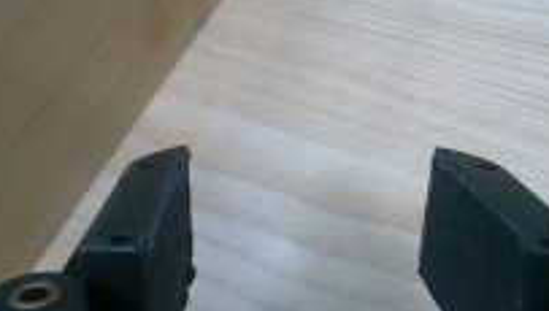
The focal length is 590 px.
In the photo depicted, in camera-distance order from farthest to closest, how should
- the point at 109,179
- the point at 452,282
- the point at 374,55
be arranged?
1. the point at 374,55
2. the point at 109,179
3. the point at 452,282

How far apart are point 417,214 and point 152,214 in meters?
0.089

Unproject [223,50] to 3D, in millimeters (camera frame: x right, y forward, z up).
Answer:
(-16, 184, 33)

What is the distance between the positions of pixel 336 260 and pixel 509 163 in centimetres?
5.5

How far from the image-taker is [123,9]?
0.142 meters

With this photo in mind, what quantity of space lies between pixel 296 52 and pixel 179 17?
37mm

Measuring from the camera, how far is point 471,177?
9.0 centimetres

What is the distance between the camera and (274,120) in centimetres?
16.7

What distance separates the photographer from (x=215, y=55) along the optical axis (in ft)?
0.598

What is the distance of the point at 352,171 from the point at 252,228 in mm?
31

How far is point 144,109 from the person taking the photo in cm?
16.9

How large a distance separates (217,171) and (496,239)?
0.091m

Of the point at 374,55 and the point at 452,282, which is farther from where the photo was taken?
the point at 374,55

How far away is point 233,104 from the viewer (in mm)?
171

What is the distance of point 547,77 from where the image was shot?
6.96 inches

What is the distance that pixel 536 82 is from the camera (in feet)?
0.576

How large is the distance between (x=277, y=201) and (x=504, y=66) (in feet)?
0.272

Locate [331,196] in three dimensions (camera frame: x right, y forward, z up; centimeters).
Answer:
(1.5, 15.3, -1.1)

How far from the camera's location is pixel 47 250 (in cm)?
14.4

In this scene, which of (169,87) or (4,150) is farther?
(169,87)

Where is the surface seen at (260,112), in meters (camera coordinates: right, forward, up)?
(-0.004, 0.169, 0.012)

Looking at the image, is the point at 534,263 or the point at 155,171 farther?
the point at 155,171

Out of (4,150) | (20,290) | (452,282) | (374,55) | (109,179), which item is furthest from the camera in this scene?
(374,55)
